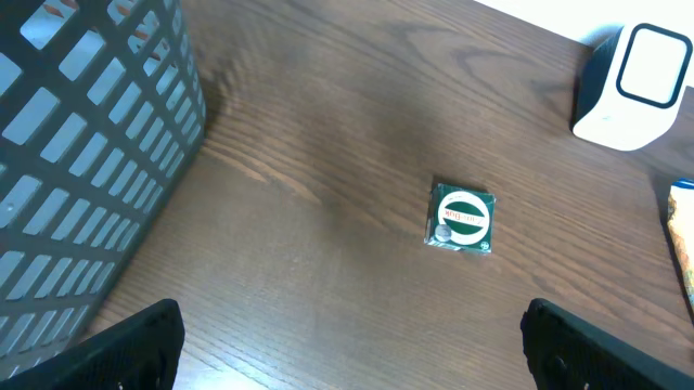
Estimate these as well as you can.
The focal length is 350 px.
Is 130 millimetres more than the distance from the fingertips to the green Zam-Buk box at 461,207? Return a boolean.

false

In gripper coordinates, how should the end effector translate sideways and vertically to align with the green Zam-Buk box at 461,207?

right 116 millimetres, then down 100 millimetres

